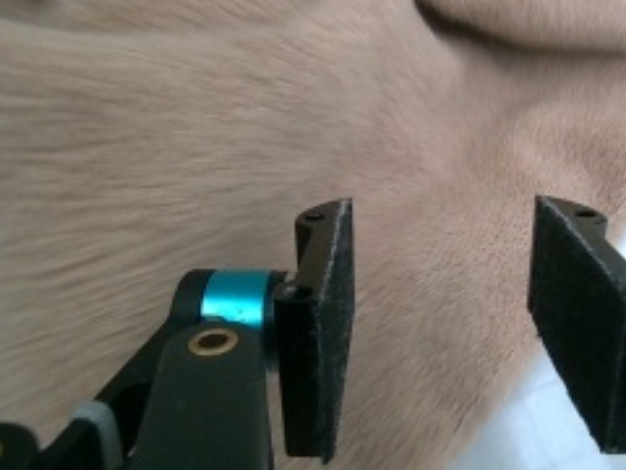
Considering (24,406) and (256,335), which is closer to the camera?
(256,335)

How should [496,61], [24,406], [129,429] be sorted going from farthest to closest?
[496,61] → [24,406] → [129,429]

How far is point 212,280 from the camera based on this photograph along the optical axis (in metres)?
0.083

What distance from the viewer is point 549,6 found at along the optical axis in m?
0.196

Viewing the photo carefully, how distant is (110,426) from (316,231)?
40mm

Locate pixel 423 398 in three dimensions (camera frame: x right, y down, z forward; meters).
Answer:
(0.032, 0.046, 0.159)

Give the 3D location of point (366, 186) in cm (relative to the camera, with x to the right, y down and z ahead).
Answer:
(1.8, -1.6, 18.8)

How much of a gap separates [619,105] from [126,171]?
0.167 m

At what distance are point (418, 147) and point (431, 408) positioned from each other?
0.087 m

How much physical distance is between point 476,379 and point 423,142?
0.082m

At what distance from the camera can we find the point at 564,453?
145 mm

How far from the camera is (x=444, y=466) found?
15.0cm

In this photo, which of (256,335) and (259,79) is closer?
(256,335)

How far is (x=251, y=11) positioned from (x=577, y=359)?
147mm

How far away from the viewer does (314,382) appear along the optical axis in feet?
0.249

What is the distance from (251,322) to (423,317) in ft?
0.329

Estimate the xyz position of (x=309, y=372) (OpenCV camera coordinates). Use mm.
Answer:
(0, 18, 76)

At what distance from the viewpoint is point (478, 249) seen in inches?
6.86

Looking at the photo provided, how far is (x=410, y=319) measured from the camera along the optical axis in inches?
6.67

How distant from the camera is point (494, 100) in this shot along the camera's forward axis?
20.2 cm

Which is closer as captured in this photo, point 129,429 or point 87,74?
point 129,429

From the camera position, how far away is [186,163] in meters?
0.172

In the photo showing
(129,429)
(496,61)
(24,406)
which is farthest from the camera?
(496,61)
